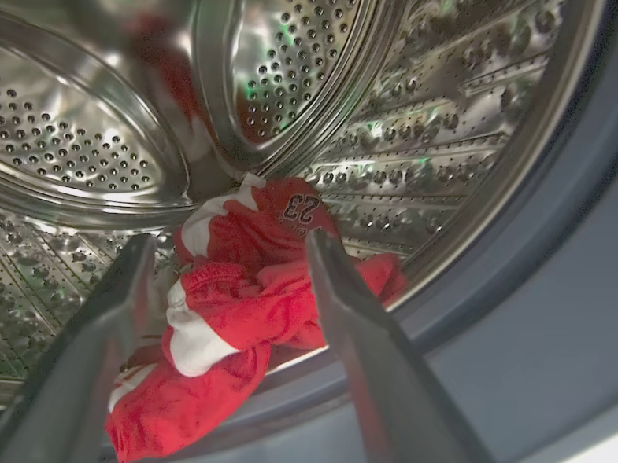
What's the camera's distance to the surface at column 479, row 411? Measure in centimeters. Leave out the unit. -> 18.3
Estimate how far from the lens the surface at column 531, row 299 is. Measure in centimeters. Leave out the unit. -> 18.1
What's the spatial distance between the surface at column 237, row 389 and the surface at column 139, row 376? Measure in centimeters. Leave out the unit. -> 5.3
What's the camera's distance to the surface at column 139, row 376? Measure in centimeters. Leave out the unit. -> 19.9
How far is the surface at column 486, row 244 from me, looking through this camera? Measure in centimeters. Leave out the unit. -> 20.7
